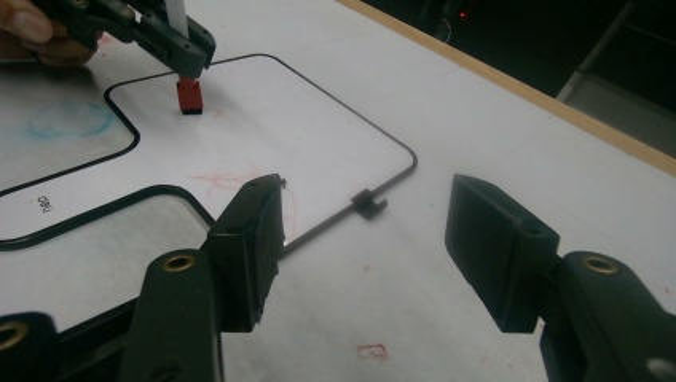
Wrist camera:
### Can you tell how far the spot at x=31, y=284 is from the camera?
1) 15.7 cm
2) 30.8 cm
1

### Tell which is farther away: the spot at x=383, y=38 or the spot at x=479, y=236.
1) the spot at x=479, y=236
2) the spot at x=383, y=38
2

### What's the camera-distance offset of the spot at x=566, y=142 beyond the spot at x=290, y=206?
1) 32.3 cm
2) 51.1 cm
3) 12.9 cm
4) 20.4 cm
3

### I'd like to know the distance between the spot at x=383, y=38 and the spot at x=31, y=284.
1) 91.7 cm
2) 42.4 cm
2

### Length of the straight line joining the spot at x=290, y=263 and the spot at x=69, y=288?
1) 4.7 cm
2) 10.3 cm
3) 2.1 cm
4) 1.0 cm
2

